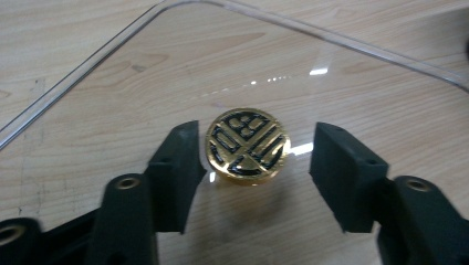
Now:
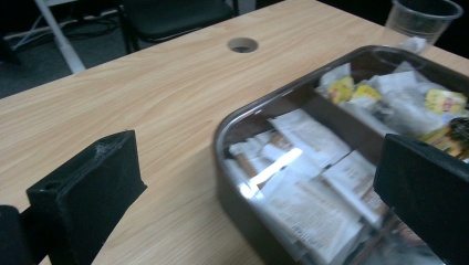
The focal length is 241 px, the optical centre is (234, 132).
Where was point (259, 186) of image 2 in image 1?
out of view
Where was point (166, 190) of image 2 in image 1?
[399, 41]
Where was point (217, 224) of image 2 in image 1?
out of view
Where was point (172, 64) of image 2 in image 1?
out of view
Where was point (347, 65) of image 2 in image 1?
out of view
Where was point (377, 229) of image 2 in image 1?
out of view
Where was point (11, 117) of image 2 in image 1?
out of view
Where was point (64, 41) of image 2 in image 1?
out of view
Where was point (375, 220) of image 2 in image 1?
out of view
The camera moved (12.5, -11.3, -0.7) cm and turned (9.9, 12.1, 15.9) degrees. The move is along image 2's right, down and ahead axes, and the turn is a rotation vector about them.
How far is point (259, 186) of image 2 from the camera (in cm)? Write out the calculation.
Match in image 1: out of view, so can't triangulate
Depth ≈ 18.1 cm
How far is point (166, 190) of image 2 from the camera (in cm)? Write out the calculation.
Match in image 1: (399, 41)
Lens distortion: small
Without the rotation = (399, 41) rotated by (-9.9, -12.1, -15.9) degrees = (306, 64)
Shift in x = 306 - 166 = 140 px
Pixels from centre = 306 - 234 = 72 px
Depth = (focal length × move right - pixels from centre × move ahead) / shift = (241 × 12.5 - 72 × (-0.7)) / 140 = (3012.5 - (-50.4)) / 140 = 3062.9 / 140 = 21.9 cm
